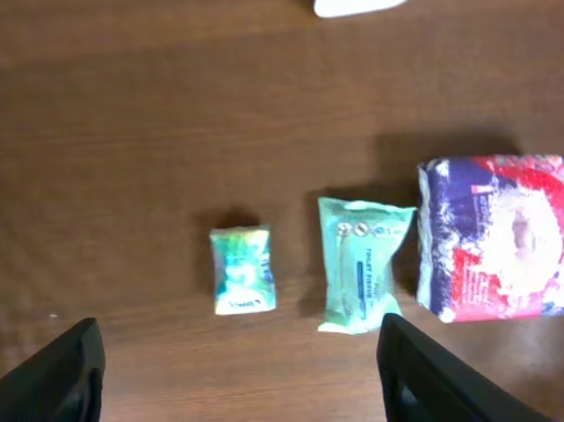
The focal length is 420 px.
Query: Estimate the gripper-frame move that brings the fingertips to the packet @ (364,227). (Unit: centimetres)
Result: You'd move 10.3 centimeters right, 11.3 centimeters down and 23.8 centimeters forward.
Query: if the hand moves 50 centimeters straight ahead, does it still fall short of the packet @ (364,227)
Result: no
